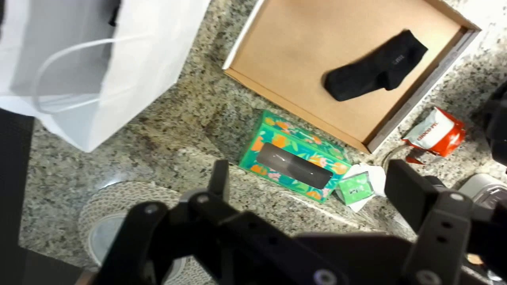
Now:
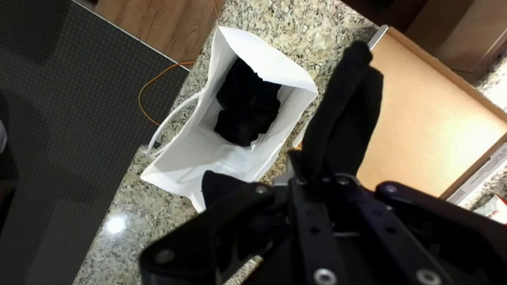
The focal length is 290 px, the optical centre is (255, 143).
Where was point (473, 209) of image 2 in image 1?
[414, 126]
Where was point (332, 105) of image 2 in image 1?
moved
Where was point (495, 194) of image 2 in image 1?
[435, 107]
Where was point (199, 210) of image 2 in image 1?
[59, 133]
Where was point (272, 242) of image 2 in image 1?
on the gripper
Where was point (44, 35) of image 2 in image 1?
out of view
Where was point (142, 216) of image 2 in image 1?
[64, 160]
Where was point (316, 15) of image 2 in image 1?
out of view
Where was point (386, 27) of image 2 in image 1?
out of view
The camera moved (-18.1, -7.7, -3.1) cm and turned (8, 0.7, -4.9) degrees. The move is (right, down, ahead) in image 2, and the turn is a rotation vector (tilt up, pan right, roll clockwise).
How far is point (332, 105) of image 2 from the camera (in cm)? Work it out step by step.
Match in image 1: it moved, so can't triangulate
Depth by eye: about 13.3 cm
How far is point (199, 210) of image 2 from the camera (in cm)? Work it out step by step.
Match in image 1: (59, 133)
Lens distortion: small
Corrected for the turn = (59, 133) rotated by (-8, -0.7, 4.9) degrees = (53, 157)
Disparity in x = 53 - 199 = -146 px
Pixels from centre = 53 - 255 = -202 px
Depth = (focal length * move right - pixels from centre * move ahead) / disparity = (290 * (-18.1) - (-202) * (-3.1)) / (-146) = (-5249 - 626.2) / (-146) = -5875.2 / (-146) = 40.2 cm
